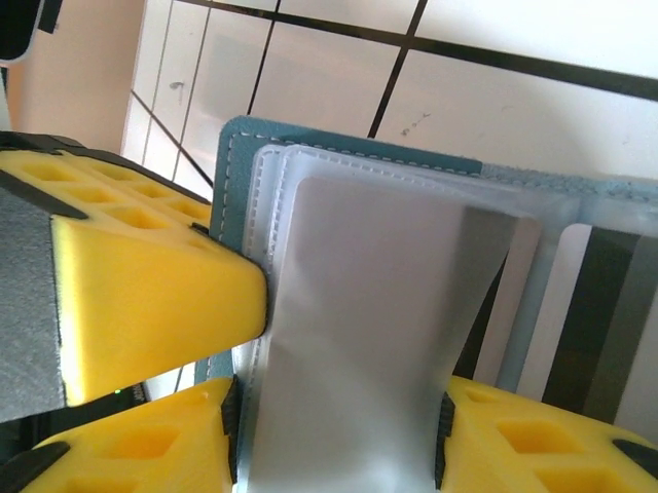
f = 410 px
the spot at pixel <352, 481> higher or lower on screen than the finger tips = lower
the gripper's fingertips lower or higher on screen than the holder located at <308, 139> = lower
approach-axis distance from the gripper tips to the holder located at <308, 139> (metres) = 0.014
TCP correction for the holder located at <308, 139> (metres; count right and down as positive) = (-0.006, -0.056)
